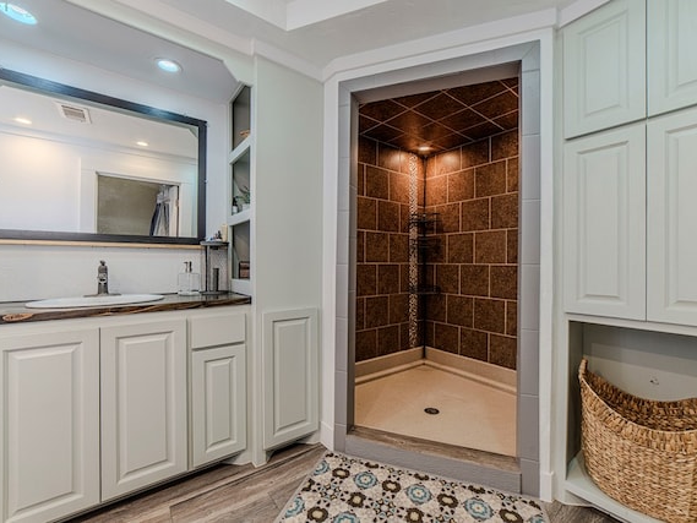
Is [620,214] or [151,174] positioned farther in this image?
[151,174]

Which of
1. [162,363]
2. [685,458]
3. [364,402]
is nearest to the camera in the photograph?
[685,458]

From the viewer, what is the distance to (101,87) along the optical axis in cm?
202

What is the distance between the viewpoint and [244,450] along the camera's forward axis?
195cm

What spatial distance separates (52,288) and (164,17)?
148cm

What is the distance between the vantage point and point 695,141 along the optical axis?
4.01ft

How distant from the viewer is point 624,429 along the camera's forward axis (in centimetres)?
138

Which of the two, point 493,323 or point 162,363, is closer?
point 162,363

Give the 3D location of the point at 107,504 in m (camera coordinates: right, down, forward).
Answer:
(-1.09, 1.10, 1.62)

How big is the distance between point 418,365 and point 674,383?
2300 millimetres

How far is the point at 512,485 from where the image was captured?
1.65m

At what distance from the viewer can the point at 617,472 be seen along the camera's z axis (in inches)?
55.7

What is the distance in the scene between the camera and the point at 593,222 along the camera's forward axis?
4.87ft

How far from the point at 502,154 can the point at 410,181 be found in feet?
3.12

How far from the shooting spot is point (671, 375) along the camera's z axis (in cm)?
152

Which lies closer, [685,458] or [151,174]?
[685,458]

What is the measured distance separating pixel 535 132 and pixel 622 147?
14.6 inches

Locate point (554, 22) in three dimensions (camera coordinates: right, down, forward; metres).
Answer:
(0.97, -1.12, 1.55)

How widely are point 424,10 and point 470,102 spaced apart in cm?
94

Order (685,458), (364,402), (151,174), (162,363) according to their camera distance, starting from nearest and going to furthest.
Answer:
(685,458)
(162,363)
(151,174)
(364,402)

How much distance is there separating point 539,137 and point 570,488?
168 cm

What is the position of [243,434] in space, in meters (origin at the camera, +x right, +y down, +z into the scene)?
(-0.58, 0.96, 1.93)

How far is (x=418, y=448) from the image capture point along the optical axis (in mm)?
1889
